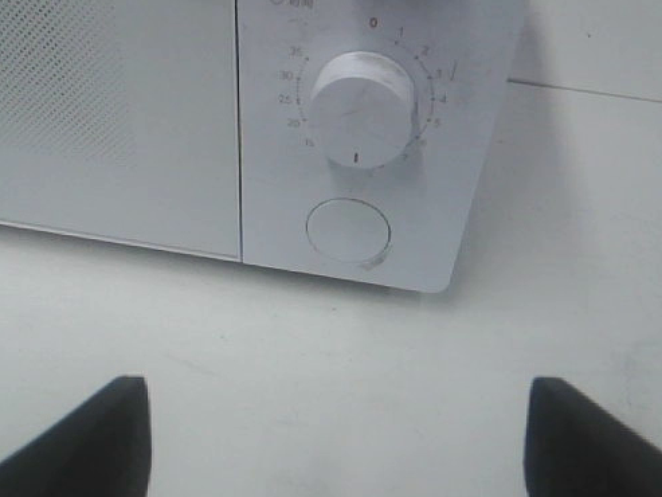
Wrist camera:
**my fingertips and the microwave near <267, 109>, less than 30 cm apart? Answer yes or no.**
Yes

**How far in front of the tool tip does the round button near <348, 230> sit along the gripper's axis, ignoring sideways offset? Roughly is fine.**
Approx. 16 cm

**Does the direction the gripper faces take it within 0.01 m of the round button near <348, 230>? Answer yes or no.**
No

